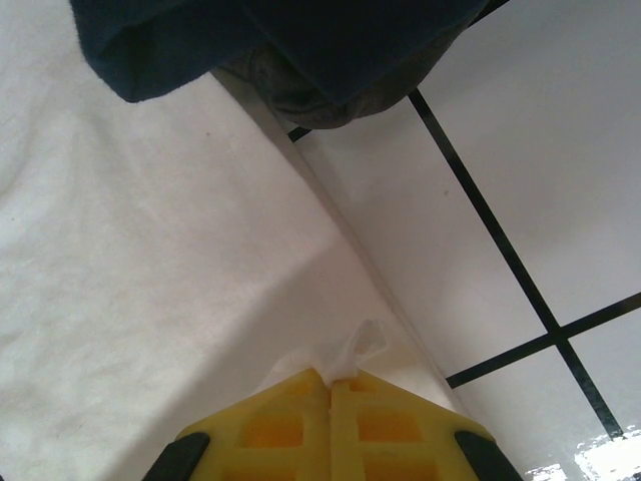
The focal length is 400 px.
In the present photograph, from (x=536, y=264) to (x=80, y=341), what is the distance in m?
0.181

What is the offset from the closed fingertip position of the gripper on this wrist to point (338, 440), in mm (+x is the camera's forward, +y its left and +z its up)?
(-32, -1, 4)

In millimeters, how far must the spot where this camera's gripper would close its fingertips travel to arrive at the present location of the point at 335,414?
25

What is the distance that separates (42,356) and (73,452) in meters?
0.045

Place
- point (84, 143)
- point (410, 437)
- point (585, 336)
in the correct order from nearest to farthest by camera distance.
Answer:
point (410, 437), point (585, 336), point (84, 143)

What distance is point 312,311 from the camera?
14.2 centimetres

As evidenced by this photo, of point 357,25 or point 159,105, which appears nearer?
point 357,25

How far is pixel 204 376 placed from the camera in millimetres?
154

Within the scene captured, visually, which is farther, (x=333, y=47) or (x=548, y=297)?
(x=548, y=297)

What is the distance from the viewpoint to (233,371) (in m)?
0.151

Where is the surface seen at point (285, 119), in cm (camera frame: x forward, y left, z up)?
(12.9, 1.1, 4.1)

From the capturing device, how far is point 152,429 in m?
0.162

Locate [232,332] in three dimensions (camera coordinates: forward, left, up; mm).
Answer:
(151, 33, -33)

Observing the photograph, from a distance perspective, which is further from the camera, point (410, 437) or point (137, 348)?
point (137, 348)

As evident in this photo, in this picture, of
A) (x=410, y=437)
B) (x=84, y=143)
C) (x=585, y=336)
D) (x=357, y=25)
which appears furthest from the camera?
(x=84, y=143)

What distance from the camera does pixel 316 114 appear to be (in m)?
0.121

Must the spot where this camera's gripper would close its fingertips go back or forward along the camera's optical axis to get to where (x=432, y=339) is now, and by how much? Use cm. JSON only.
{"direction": "forward", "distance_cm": 3.8}

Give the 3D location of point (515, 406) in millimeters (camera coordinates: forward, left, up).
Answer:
(125, -62, -52)

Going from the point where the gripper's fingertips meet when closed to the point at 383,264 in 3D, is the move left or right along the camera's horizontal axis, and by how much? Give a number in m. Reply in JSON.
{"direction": "right", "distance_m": 0.019}

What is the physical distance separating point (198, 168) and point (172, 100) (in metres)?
0.029

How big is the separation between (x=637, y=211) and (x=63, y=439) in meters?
0.236

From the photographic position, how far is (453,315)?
0.425 feet

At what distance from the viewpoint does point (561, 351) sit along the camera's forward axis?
0.399ft

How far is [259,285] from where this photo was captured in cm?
14.7

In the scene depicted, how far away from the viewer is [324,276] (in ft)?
0.461

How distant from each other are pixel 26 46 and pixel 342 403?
0.203m

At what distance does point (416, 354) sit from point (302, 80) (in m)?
0.093
